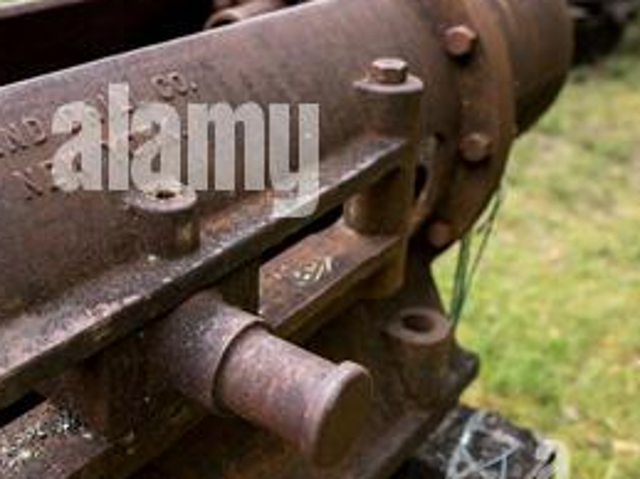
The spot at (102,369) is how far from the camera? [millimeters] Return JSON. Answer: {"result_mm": 829}
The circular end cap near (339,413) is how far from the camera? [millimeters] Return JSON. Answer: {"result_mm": 768}
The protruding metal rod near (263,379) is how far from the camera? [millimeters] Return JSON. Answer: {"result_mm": 795}
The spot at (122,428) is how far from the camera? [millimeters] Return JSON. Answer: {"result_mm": 848}
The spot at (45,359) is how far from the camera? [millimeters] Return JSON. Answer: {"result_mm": 743}
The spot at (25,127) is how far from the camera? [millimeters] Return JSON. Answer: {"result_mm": 839}
